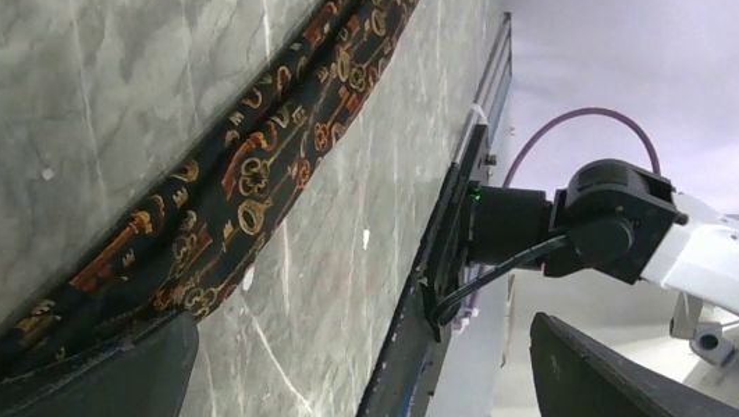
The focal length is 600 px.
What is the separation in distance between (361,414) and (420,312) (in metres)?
0.108

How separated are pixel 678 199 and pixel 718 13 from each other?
274 millimetres

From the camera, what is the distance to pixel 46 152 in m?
0.115

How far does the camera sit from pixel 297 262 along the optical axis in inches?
8.70

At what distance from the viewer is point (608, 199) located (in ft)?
1.336

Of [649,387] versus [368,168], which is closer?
[649,387]

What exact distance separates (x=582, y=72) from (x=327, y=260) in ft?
1.727

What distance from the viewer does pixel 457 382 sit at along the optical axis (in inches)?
22.67

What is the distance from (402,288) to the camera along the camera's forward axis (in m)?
0.358

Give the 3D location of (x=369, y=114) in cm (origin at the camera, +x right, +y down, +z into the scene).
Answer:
(0.0, -4.3, 28.1)

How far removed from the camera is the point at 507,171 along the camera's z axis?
0.775m

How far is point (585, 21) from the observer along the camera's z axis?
25.23 inches

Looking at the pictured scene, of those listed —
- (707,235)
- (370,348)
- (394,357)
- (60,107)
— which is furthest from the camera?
(707,235)

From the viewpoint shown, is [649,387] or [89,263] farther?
[89,263]

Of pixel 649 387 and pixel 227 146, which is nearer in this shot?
pixel 649 387

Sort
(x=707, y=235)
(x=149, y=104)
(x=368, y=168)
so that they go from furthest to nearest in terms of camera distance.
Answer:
(x=707, y=235) → (x=368, y=168) → (x=149, y=104)

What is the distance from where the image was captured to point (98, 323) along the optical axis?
12.2 centimetres

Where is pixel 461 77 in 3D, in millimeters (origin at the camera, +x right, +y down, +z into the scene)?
(70, -99, 465)

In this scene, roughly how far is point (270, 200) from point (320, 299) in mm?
82

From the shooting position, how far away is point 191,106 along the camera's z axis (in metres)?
0.156

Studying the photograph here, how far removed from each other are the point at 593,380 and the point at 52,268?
104 mm

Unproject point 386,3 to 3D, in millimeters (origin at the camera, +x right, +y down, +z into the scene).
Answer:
(7, -84, 254)

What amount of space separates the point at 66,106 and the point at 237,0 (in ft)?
0.224
